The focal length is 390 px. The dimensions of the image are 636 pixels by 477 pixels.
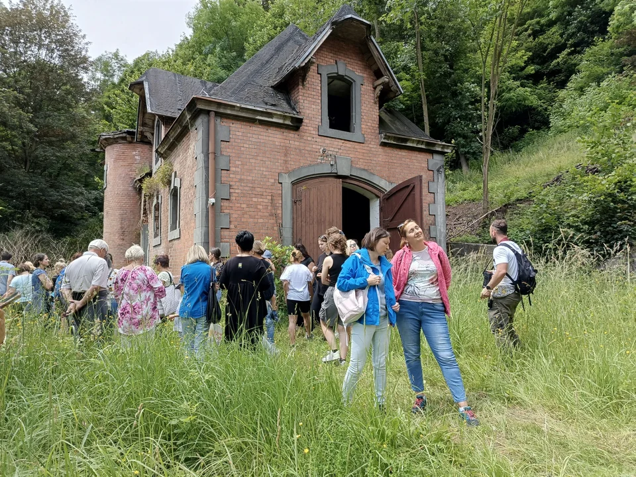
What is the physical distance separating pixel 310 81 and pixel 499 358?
310 inches

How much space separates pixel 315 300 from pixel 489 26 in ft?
50.8

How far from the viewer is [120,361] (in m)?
3.06

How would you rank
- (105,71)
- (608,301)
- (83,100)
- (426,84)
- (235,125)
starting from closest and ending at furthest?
(608,301) → (235,125) → (426,84) → (83,100) → (105,71)

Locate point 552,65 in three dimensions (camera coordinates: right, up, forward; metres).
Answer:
(15.16, 11.21, 25.44)

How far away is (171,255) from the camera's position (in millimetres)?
11117

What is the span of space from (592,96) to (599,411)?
20330mm

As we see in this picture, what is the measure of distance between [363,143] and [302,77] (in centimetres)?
228

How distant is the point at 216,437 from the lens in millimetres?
2635

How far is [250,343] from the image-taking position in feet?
11.6

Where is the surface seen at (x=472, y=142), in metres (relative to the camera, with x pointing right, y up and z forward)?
(9.21, 5.70, 23.39)

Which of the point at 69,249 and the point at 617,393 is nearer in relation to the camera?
the point at 617,393

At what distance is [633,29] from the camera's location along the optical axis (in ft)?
60.4

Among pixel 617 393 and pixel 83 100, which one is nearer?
pixel 617 393

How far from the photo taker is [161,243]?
12797 mm

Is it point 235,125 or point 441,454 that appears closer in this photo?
point 441,454

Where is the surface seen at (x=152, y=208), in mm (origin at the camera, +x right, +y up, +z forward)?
(-6124, 1117, 14562)

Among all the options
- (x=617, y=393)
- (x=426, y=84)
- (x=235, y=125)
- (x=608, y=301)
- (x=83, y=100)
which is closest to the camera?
(x=617, y=393)

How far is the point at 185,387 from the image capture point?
2.88 m

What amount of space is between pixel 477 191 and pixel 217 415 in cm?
1839

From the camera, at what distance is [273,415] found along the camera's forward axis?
2.73 metres

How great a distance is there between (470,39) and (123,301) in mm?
22092

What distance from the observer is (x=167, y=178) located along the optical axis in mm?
11688
